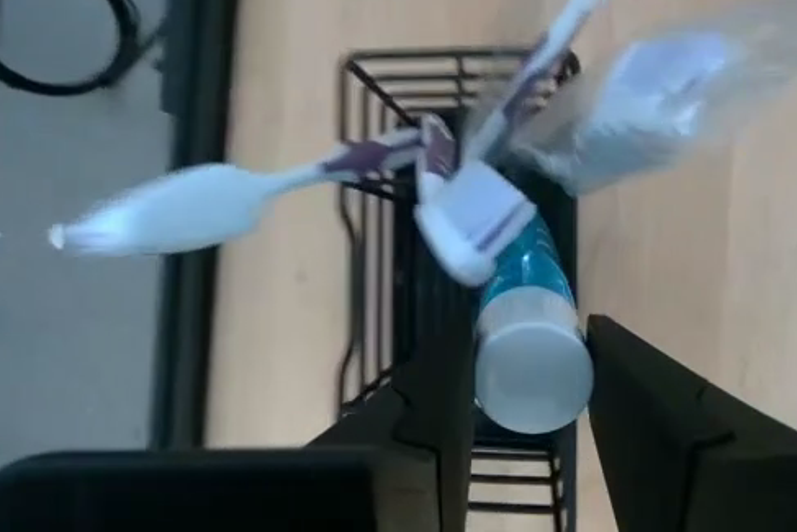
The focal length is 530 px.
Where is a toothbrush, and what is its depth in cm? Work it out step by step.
Position in the image: (200, 205)
Opposite edges: (230, 165), (244, 233)
Span in the image = sqrt((244 - 230)^2 + (233 - 165)^2) = 69 px
True span: about 1.2 cm
Depth = focal length * true span / span in the image = 530 * 1.2 / 69 = 9.2 cm
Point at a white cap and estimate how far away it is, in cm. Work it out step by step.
Position in the image: (534, 374)
Opposite edges: (534, 323), (534, 432)
Span in the image = 432 - 323 = 109 px
True span: about 2.0 cm
Depth = focal length * true span / span in the image = 530 * 2.0 / 109 = 9.7 cm
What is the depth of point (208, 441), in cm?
26.3
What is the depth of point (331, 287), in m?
0.255
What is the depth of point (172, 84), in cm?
25.3
